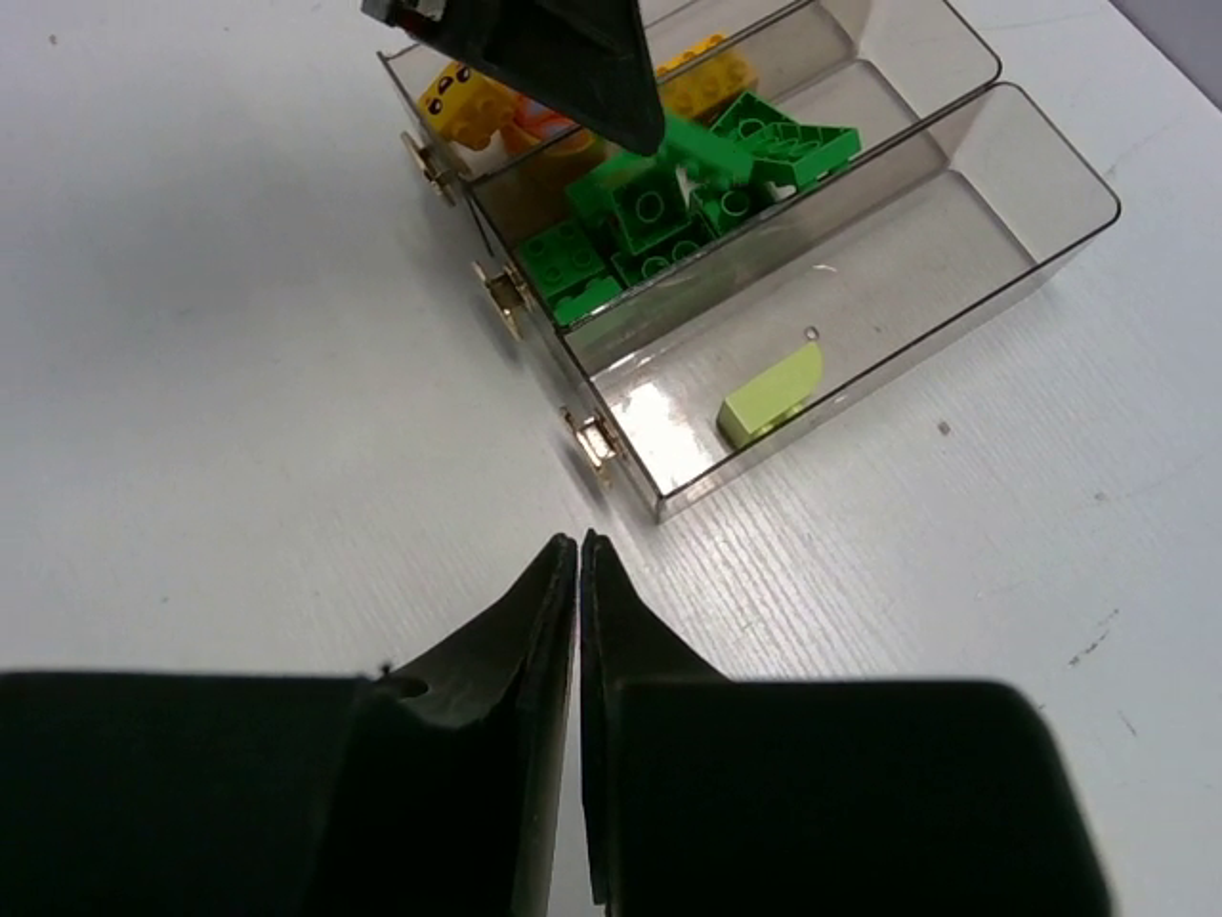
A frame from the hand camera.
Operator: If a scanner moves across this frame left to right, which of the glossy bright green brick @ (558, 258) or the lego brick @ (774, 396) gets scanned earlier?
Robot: the glossy bright green brick
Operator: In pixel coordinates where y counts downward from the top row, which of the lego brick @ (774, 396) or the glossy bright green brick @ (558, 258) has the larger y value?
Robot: the lego brick
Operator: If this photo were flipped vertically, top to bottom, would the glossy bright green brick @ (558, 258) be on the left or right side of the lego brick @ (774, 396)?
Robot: left
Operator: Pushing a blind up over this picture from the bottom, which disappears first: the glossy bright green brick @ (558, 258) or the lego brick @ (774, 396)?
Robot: the lego brick
